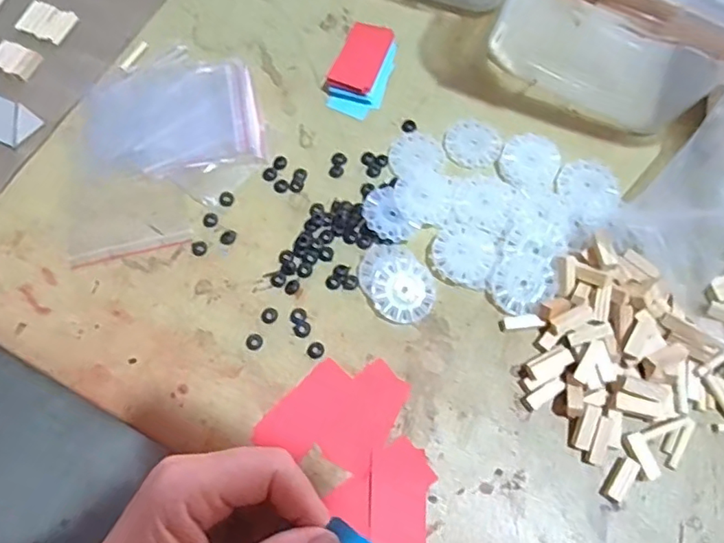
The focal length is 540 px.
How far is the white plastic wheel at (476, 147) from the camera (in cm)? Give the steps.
Opposite edges: (442, 144), (502, 144)
Physical size ≈ 4.3 cm
Size in the image = 502 − 442 = 60 px
Distance = focal length × physical size / size in the image = 540 × 4.3 / 60 = 38.7 cm
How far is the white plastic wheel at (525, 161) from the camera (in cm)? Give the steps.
Opposite edges: (497, 161), (561, 161)
Physical size ≈ 4.4 cm
Size in the image = 561 − 497 = 64 px
Distance = focal length × physical size / size in the image = 540 × 4.4 / 64 = 37.1 cm
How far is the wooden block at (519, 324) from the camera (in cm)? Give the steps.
Opposite edges: (498, 325), (545, 321)
Physical size ≈ 2.9 cm
Size in the image = √((545 − 498)² + (325 − 321)²) = 47 px
Distance = focal length × physical size / size in the image = 540 × 2.9 / 47 = 33.3 cm
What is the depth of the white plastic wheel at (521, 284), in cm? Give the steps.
Opposite edges: (488, 285), (556, 285)
Physical size ≈ 4.2 cm
Size in the image = 556 − 488 = 68 px
Distance = focal length × physical size / size in the image = 540 × 4.2 / 68 = 33.4 cm
